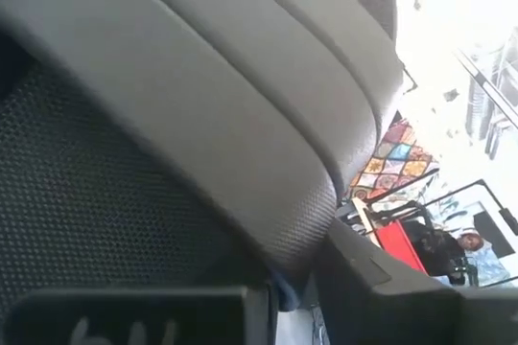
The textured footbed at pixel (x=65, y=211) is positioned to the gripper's left.
